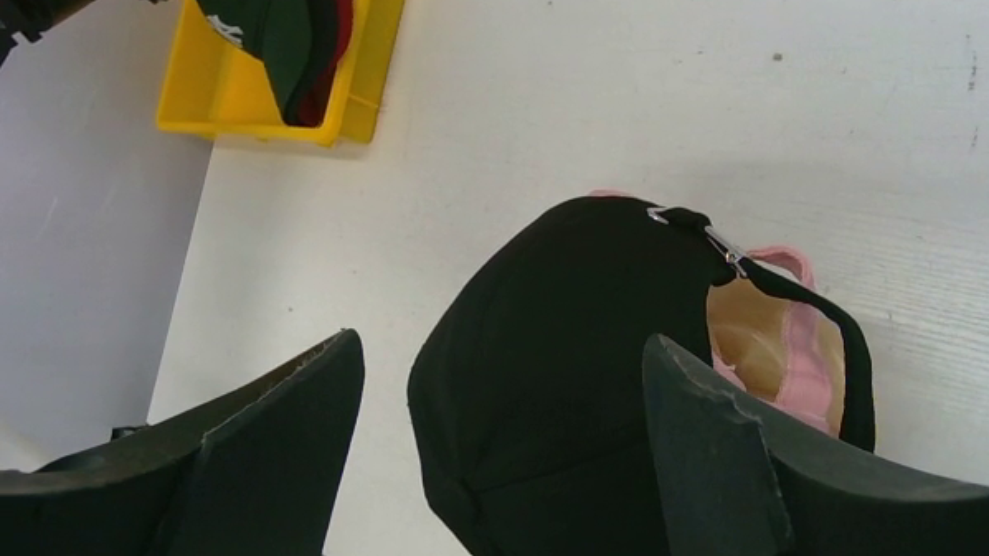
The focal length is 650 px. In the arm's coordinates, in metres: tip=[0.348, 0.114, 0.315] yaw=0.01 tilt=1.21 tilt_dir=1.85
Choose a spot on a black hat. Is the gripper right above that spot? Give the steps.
Black hat: pixel (525, 376)
Where the gripper would land: (627, 368)
Error right in the picture ≈ -0.034 m
Error up in the picture ≈ -0.002 m
Picture right, in the arm's axes = (cos(yaw), sin(yaw)) = (cos(0.01), sin(0.01)) = (1.000, 0.010)
Picture up, in the arm's axes = (-sin(yaw), cos(yaw)) = (-0.010, 1.000)
Move = error right × picture right + error up × picture up = -0.034 × (1.000, 0.010) + (-0.002) × (-0.010, 1.000) = (-0.034, -0.002) m
Target = tip + move = (0.348, 0.114) + (-0.034, -0.002) = (0.314, 0.112) m
Length of the move = √((-0.034)² + (-0.002)²) = 0.034 m
Lined up (within 0.02 m)? 0.034 ≥ 0.02, so no
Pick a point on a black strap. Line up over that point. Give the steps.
Black strap: pixel (856, 426)
Where the gripper would land: (627, 368)
Error right in the picture ≈ 0.052 m
Error up in the picture ≈ -0.018 m
Picture right, in the arm's axes = (cos(yaw), sin(yaw)) = (cos(0.01), sin(0.01)) = (1.000, 0.010)
Picture up, in the arm's axes = (-sin(yaw), cos(yaw)) = (-0.010, 1.000)
Move = error right × picture right + error up × picture up = 0.052 × (1.000, 0.010) + (-0.018) × (-0.010, 1.000) = (0.052, -0.017) m
Target = tip + move = (0.348, 0.114) + (0.052, -0.017) = (0.400, 0.097) m
Length of the move = √(0.052² + (-0.017)²) = 0.055 m
Already lined up (within 0.02 m)? 0.055 ≥ 0.02, so no
